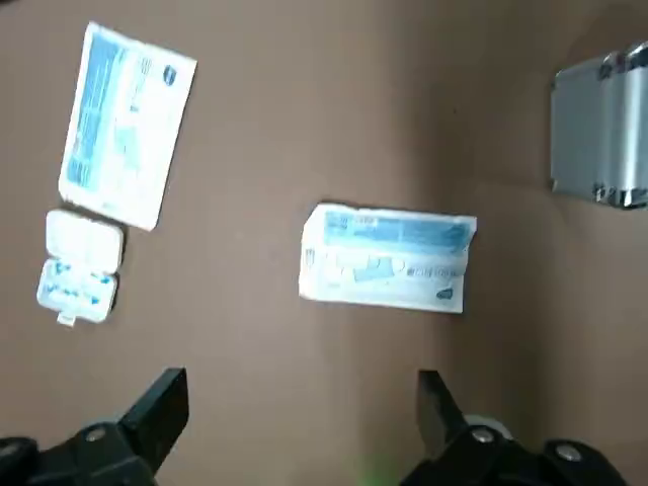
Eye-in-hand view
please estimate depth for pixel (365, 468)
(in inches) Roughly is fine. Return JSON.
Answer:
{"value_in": 26}
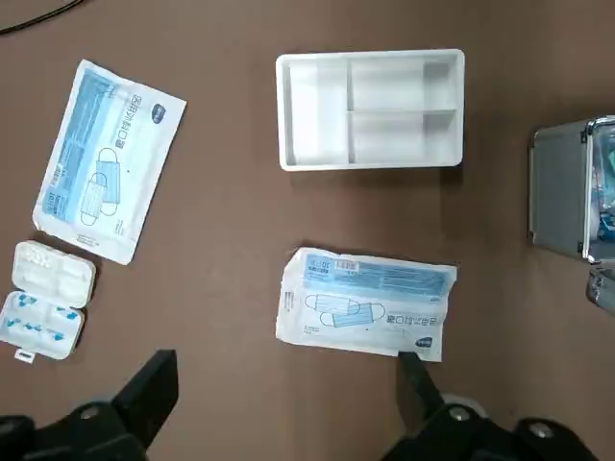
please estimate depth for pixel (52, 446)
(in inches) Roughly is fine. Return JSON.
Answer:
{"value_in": 4}
